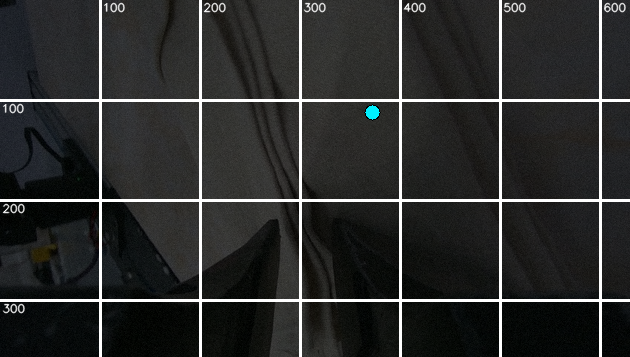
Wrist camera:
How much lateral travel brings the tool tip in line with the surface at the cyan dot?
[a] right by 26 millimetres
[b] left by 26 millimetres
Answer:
[a] right by 26 millimetres
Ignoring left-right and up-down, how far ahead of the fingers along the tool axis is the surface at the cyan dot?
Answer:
19 millimetres
